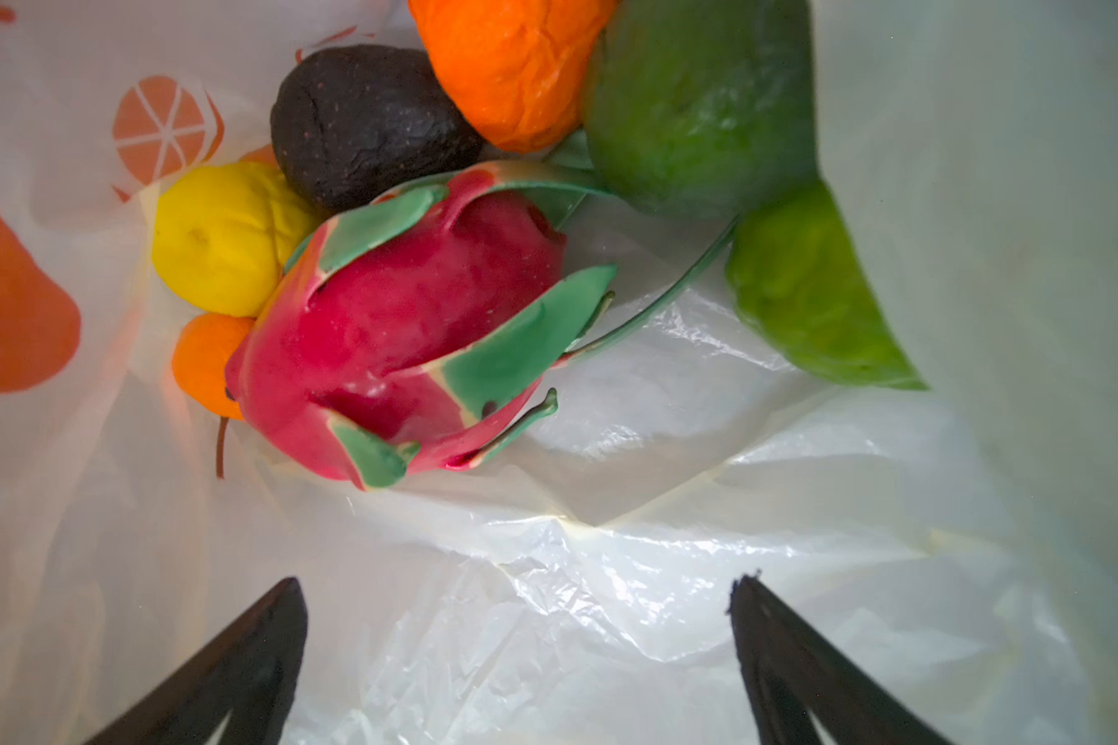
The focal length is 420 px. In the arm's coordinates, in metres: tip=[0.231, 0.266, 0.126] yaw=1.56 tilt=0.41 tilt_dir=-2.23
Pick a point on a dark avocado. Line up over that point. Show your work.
Dark avocado: at (368, 125)
Where the gripper would land: (595, 421)
Offset right in the image: about -0.078 m
Offset up in the image: about 0.114 m
Image right, in the arm's axes = (cos(yaw), sin(yaw)) = (cos(1.56), sin(1.56)) = (0.011, 1.000)
Image up, in the arm's axes = (-sin(yaw), cos(yaw)) = (-1.000, 0.011)
Move = offset right * image right + offset up * image up = -0.078 * (0.011, 1.000) + 0.114 * (-1.000, 0.011) = (-0.115, -0.077) m
Target = tip + move = (0.231, 0.266) + (-0.115, -0.077) = (0.116, 0.189) m
Distance to move = sqrt((-0.115)^2 + (-0.077)^2) = 0.138 m
Already lined up (within 0.02 m)? 0.138 >= 0.02, so no
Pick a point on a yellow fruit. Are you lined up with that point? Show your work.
Yellow fruit: at (231, 218)
Where the gripper would land: (595, 421)
Offset right in the image: about -0.141 m
Offset up in the image: about 0.084 m
Image right, in the arm's axes = (cos(yaw), sin(yaw)) = (cos(1.56), sin(1.56)) = (0.011, 1.000)
Image up, in the arm's axes = (-sin(yaw), cos(yaw)) = (-1.000, 0.011)
Move = offset right * image right + offset up * image up = -0.141 * (0.011, 1.000) + 0.084 * (-1.000, 0.011) = (-0.086, -0.140) m
Target = tip + move = (0.231, 0.266) + (-0.086, -0.140) = (0.145, 0.126) m
Distance to move = sqrt((-0.086)^2 + (-0.140)^2) = 0.164 m
Lined up (within 0.02 m)? 0.164 >= 0.02, so no
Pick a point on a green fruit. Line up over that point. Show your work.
Green fruit: at (803, 293)
Where the gripper would land: (595, 421)
Offset right in the image: about 0.063 m
Offset up in the image: about 0.061 m
Image right, in the arm's axes = (cos(yaw), sin(yaw)) = (cos(1.56), sin(1.56)) = (0.011, 1.000)
Image up, in the arm's axes = (-sin(yaw), cos(yaw)) = (-1.000, 0.011)
Move = offset right * image right + offset up * image up = 0.063 * (0.011, 1.000) + 0.061 * (-1.000, 0.011) = (-0.060, 0.064) m
Target = tip + move = (0.231, 0.266) + (-0.060, 0.064) = (0.171, 0.330) m
Distance to move = sqrt((-0.060)^2 + 0.064^2) = 0.088 m
Already lined up (within 0.02 m)? 0.088 >= 0.02, so no
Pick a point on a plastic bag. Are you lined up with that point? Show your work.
Plastic bag: at (517, 593)
Where the gripper would land: (595, 421)
Offset right in the image: about -0.040 m
Offset up in the image: about -0.098 m
Image right, in the arm's axes = (cos(yaw), sin(yaw)) = (cos(1.56), sin(1.56)) = (0.011, 1.000)
Image up, in the arm's axes = (-sin(yaw), cos(yaw)) = (-1.000, 0.011)
Move = offset right * image right + offset up * image up = -0.040 * (0.011, 1.000) + (-0.098) * (-1.000, 0.011) = (0.098, -0.041) m
Target = tip + move = (0.231, 0.266) + (0.098, -0.041) = (0.329, 0.225) m
Distance to move = sqrt(0.098^2 + (-0.041)^2) = 0.106 m
Lined up (within 0.02 m)? 0.106 >= 0.02, so no
